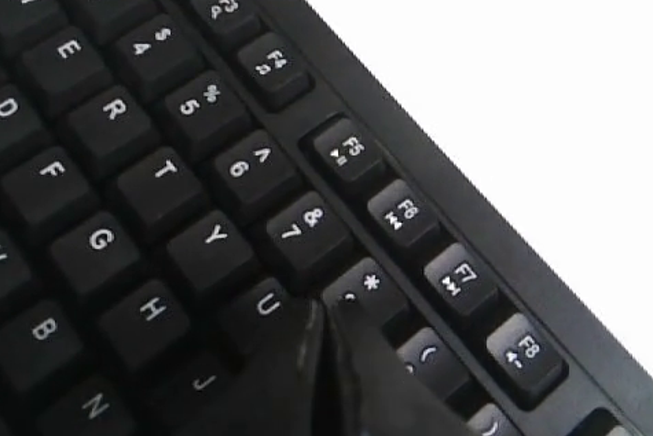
What move in the plane normal to the approach direction makes the tool tip face the keyboard at (134, 149) head-on? (in m)
0.041 m to the left and 0.030 m up, then it's aligned.
What's the along-axis gap between the gripper tips and the keyboard at (134, 149)? (in m)
0.045 m in the pointing direction.
